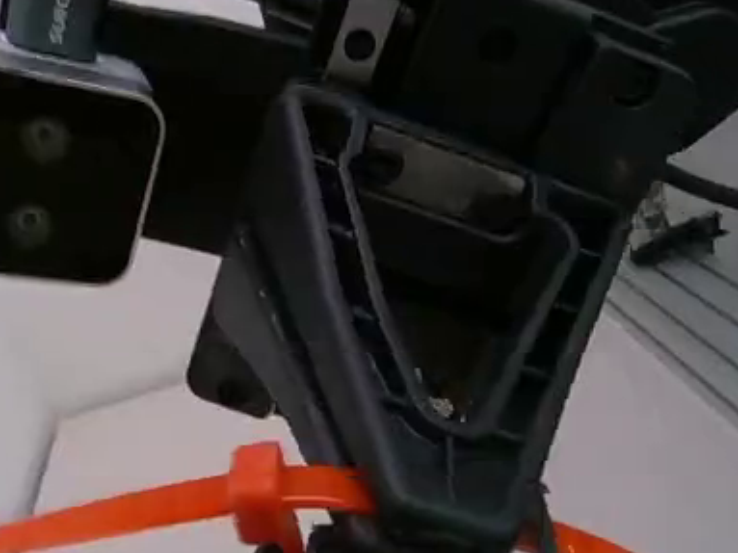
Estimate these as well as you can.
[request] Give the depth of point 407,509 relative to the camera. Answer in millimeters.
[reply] approx. 76 millimeters
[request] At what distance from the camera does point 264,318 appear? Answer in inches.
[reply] approx. 4.5 inches
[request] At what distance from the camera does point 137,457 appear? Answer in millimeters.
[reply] approx. 828 millimeters
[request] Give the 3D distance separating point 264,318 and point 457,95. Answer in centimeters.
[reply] approx. 6.2 centimeters
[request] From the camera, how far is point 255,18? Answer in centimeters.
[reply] approx. 80.5 centimeters
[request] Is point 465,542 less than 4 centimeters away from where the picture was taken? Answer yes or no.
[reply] no
